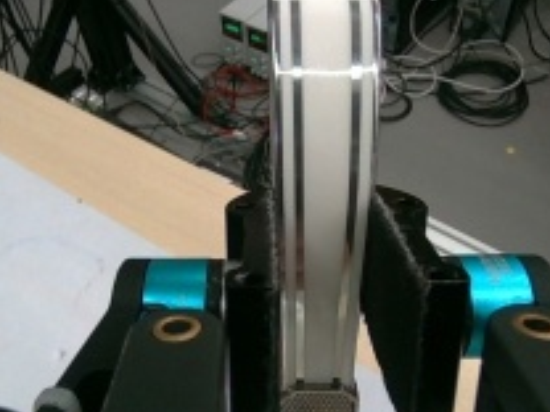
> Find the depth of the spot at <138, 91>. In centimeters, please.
145.6 centimeters
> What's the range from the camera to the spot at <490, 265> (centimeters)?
8.2 centimeters
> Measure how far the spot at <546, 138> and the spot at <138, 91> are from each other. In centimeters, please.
98.0 centimeters
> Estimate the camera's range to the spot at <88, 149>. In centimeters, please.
48.2 centimeters
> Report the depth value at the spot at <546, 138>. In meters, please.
1.319 meters
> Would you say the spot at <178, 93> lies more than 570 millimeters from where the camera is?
yes
